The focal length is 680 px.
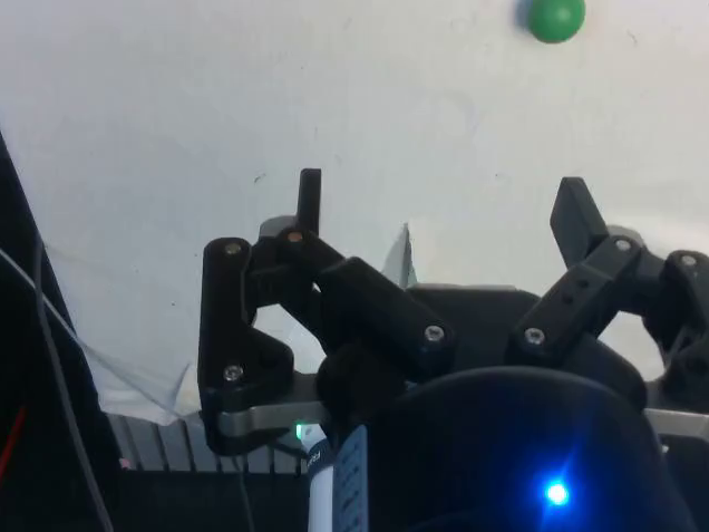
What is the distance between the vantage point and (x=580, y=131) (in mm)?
610

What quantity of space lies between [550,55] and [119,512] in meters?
0.907

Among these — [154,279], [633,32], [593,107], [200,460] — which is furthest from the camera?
[200,460]

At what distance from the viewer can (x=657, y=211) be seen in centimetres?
67.0

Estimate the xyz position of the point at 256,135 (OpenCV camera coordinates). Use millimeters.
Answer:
(-88, -118, 617)

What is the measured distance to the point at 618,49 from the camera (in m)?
0.557

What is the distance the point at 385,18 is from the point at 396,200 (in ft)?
0.595

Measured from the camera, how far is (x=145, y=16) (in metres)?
0.541

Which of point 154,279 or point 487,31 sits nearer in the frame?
point 487,31

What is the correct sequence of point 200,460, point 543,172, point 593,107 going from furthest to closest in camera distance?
point 200,460 → point 543,172 → point 593,107

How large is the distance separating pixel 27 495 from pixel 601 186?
2.953ft

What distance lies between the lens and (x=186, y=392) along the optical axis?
87.5cm

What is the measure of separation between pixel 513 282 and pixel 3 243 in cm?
54.5

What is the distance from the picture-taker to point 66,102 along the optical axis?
0.596 metres

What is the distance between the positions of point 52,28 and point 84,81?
4.9 cm

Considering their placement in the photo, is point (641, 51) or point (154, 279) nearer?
point (641, 51)

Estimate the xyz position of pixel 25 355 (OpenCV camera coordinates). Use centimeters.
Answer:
(-41.4, 11.2, 85.9)

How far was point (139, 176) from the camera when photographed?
2.135ft

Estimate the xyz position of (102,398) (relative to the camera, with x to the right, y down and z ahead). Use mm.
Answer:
(-337, 178, 911)

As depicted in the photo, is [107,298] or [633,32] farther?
[107,298]

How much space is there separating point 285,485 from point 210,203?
0.562 meters

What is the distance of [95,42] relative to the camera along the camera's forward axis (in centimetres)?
55.7

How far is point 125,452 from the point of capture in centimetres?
101.3
